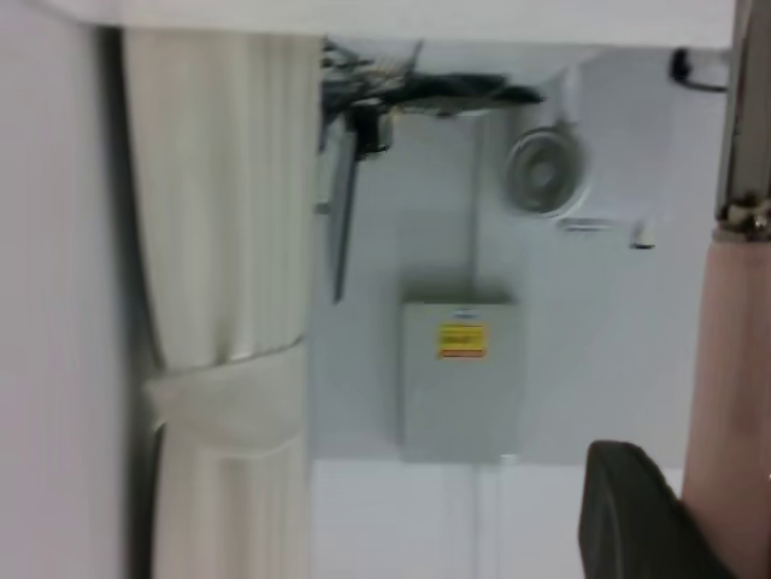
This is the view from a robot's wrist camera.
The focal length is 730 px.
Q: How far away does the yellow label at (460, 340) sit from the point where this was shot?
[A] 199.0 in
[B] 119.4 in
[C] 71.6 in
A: B
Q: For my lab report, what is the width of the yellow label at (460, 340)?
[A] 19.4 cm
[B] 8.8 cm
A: A
